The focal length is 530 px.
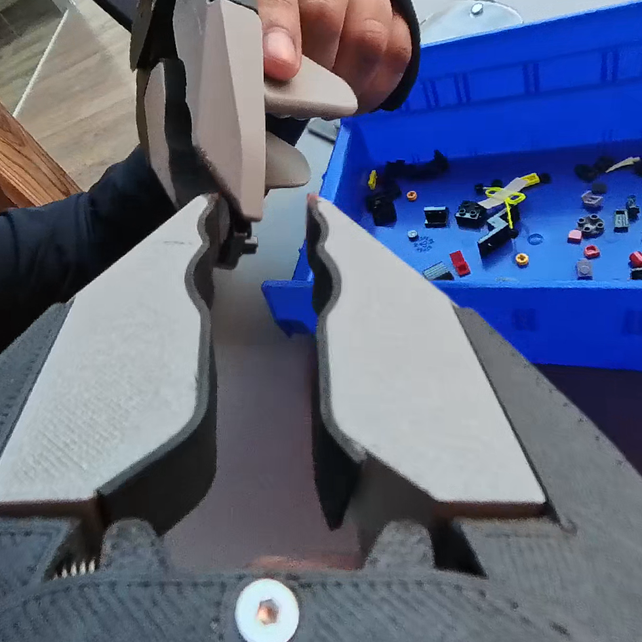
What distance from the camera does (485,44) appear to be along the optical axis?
361 millimetres

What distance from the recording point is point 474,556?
0.065 metres

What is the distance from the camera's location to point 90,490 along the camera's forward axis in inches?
2.55

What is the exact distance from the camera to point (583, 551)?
0.219 feet

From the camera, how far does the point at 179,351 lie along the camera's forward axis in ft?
0.276

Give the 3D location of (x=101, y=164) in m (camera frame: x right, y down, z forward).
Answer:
(-0.962, -0.693, 2.135)

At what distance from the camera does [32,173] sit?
0.916 meters

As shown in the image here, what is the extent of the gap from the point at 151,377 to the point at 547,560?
5.5 cm

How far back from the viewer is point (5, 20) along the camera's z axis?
375.5cm

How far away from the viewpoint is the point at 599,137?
15.70 inches

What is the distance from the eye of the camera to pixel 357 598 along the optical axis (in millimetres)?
56

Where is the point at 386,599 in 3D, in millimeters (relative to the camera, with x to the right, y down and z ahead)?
(6, 26, 56)

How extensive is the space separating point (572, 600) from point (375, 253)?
66 millimetres

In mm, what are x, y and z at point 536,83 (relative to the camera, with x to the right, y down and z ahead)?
(152, -173, 376)
